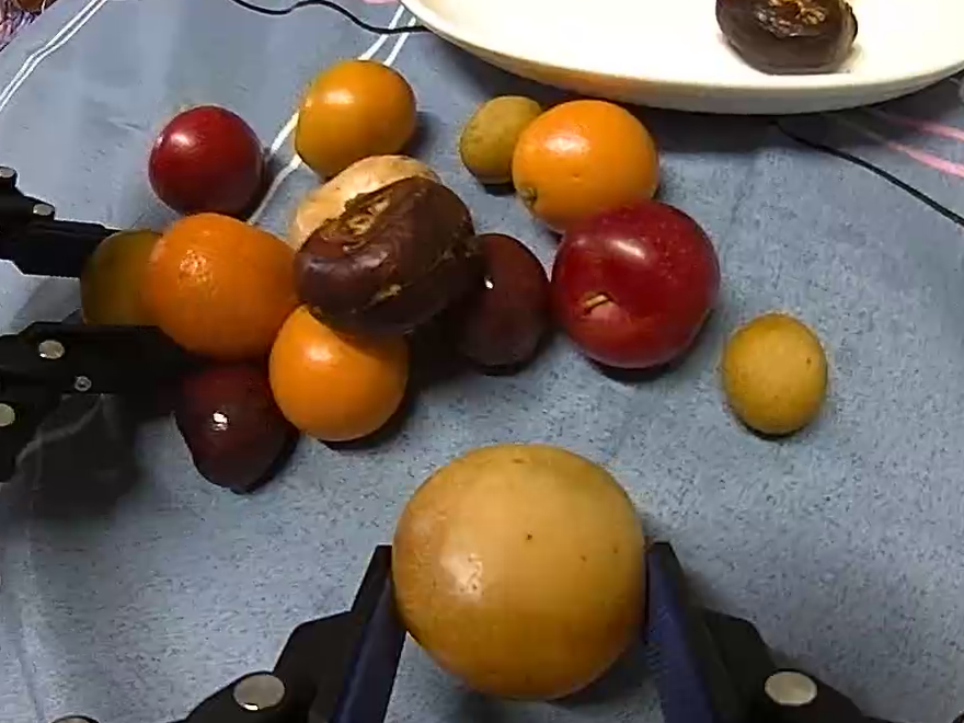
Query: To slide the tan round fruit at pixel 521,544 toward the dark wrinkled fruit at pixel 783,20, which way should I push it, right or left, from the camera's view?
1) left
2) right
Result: 2
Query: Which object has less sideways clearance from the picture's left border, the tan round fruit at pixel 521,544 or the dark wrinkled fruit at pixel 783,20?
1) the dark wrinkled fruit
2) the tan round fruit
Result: 2
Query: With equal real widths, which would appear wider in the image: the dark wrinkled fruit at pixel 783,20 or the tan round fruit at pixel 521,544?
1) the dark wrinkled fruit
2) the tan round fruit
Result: 2
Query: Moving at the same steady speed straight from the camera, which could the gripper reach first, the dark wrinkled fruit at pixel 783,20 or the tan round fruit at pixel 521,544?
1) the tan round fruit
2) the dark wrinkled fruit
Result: 1
